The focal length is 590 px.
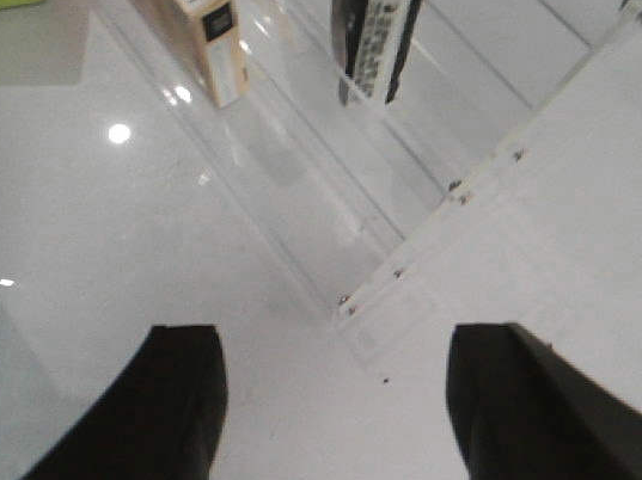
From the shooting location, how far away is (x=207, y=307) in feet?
1.043

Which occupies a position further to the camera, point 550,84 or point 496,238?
point 550,84

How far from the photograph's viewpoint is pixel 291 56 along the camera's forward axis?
0.364 meters

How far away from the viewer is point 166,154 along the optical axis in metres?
0.344

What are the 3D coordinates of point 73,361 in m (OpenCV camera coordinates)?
(-0.127, 0.062, 0.308)

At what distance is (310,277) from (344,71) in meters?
0.122

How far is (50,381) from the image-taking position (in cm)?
30.5

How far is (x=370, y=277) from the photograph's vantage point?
1.060ft

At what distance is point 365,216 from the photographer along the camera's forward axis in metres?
0.334

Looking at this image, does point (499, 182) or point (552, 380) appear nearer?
point (552, 380)

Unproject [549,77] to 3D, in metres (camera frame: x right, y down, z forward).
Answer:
(0.142, -0.102, 0.364)

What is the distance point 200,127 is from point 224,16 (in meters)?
0.083

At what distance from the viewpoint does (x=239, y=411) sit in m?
0.303

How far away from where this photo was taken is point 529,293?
1.057 feet

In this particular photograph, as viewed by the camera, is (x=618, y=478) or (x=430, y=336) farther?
(x=430, y=336)

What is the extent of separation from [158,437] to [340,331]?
0.768 feet

